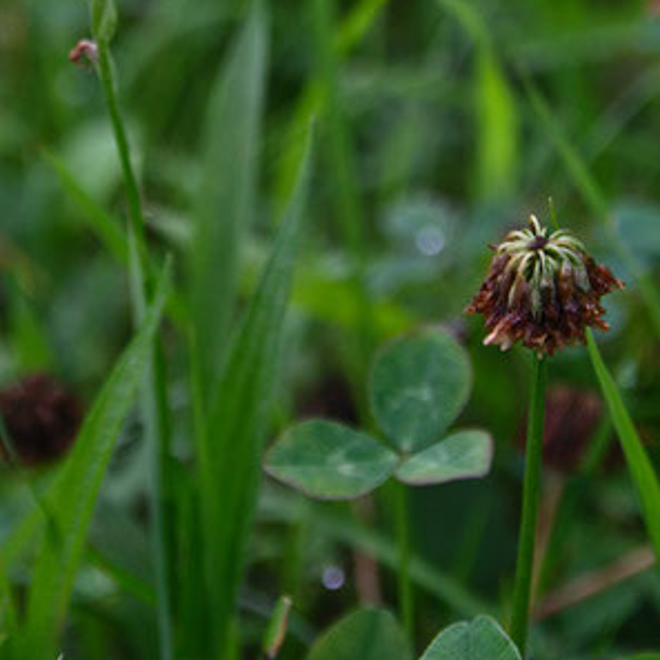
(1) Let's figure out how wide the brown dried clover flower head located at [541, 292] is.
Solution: 1.4 centimeters.
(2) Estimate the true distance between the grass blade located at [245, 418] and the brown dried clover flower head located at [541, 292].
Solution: 4.9 centimeters.
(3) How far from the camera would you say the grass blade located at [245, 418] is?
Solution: 28.4 centimeters.
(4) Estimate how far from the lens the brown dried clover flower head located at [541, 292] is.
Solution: 24.8 centimeters.
